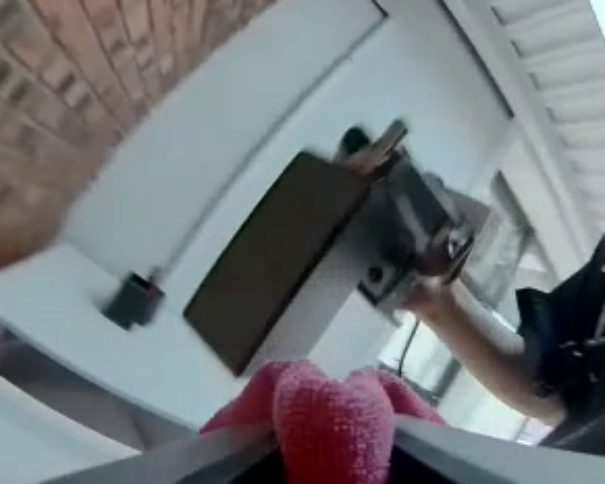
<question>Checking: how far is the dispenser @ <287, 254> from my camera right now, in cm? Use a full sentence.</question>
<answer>Measured from the camera, the dispenser @ <287, 254> is 18.4 cm away.</answer>
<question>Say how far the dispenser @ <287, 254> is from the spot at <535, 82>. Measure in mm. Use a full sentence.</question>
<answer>Measured point to point, the dispenser @ <287, 254> and the spot at <535, 82> are 2221 mm apart.</answer>
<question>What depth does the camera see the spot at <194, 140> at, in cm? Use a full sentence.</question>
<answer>The estimated depth of the spot at <194, 140> from the camera is 114.8 cm.</answer>
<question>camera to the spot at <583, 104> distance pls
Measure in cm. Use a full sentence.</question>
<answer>Looking through the camera, the spot at <583, 104> is about 135.4 cm away.</answer>
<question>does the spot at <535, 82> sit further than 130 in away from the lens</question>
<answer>no</answer>
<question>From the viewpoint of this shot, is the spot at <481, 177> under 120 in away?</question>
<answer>yes</answer>
